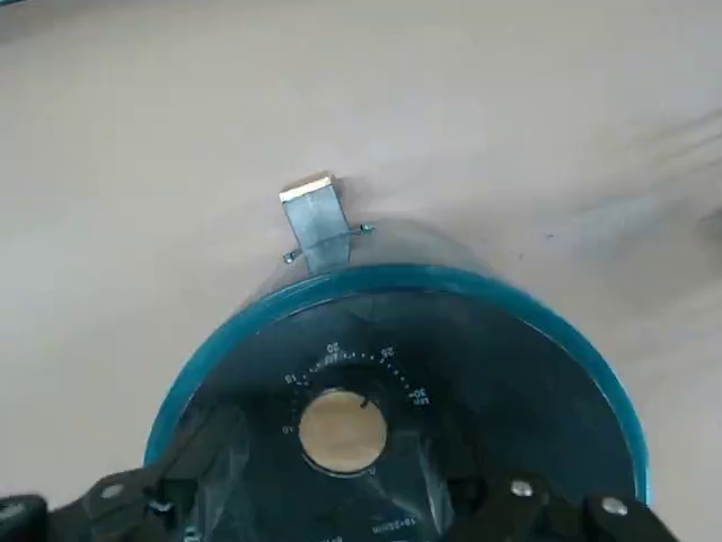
Guess how far pixel x=293, y=184 is from the lens. I need it in inches. Tell me briefly. The image puts pixel x=293, y=184 at a depth of 11.7 inches.
Depth to pixel x=695, y=317, please. I need it in inches. Tell me briefly. The depth of pixel x=695, y=317 is 16.8 inches.
what depth is pixel x=340, y=164 at
I need it in inches. Tell me briefly. The depth of pixel x=340, y=164 is 16.1 inches.
From the camera, how far is pixel x=601, y=169, in inches? Tell me briefly. The camera is separated from pixel x=601, y=169 by 15.9 inches.
Estimate how far from the lens pixel x=340, y=57 is. I need it in inches. Tell me briefly. The distance from the camera to pixel x=340, y=57 is 15.5 inches.
Checking: how far is pixel x=637, y=226 from my camera right now, in inches? Tell me briefly. The z-distance from the camera to pixel x=637, y=226 is 16.3 inches.
Pixel x=190, y=482 is how far from the camera, in inches? Answer in a sentence. Seen from the camera, pixel x=190, y=482 lies at a depth of 3.8 inches.
